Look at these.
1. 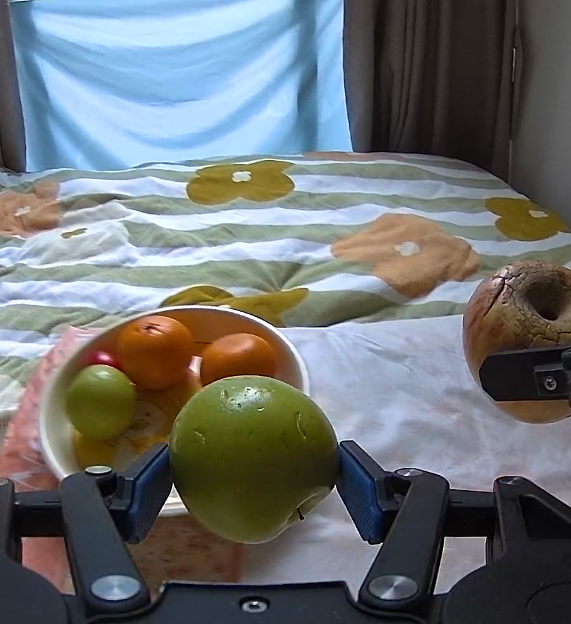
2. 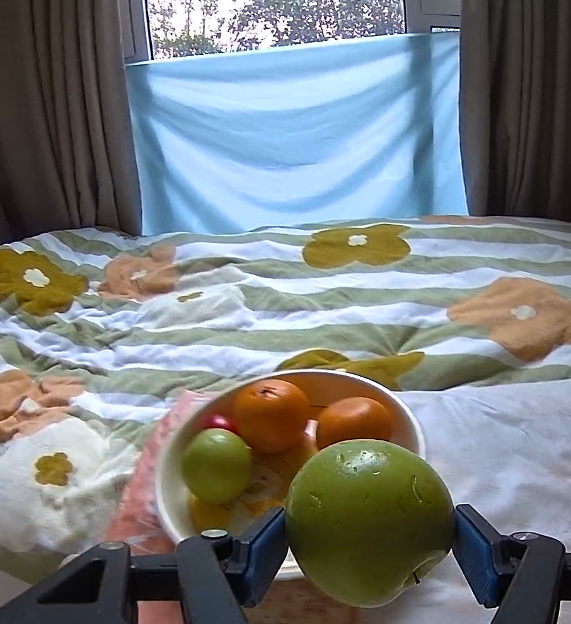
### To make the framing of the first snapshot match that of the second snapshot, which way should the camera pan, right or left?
Left.

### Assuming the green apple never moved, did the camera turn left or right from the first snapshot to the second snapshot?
Left.

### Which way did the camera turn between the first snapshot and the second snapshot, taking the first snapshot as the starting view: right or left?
Left.

